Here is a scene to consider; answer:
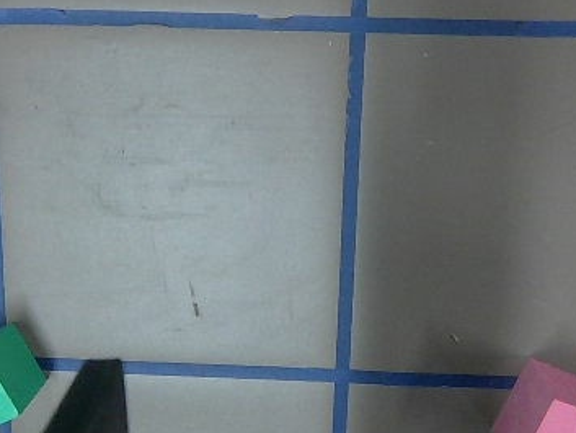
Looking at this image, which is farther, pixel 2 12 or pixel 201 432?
pixel 201 432

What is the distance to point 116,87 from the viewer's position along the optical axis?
1.624 ft

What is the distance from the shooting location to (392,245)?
0.510 metres

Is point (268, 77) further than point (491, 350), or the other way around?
point (491, 350)

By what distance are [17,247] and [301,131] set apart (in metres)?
0.210

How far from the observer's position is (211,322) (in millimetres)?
530

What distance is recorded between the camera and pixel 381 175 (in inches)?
19.65

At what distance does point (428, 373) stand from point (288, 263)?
124 millimetres

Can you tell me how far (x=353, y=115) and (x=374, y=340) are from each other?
0.510 feet

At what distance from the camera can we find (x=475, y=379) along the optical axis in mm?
529

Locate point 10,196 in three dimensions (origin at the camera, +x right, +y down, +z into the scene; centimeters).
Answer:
(-18.7, -1.3, 51.7)

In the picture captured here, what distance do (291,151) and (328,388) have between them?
16.8 centimetres

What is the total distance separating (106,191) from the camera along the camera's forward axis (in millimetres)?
512

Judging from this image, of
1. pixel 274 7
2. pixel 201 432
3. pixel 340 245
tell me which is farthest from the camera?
pixel 201 432

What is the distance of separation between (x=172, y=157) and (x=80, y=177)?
0.208 ft

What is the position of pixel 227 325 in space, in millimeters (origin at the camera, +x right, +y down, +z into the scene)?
(-42, 75, 530)

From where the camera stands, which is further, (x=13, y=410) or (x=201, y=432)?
(x=201, y=432)

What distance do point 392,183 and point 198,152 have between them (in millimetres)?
129

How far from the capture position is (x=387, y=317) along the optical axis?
522 mm

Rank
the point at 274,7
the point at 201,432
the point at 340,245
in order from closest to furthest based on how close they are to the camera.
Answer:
the point at 274,7 < the point at 340,245 < the point at 201,432

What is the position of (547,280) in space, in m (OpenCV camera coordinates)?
(0.173, 0.042, 0.510)

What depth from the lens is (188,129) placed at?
49.9 cm

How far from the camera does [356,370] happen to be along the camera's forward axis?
1.745 ft
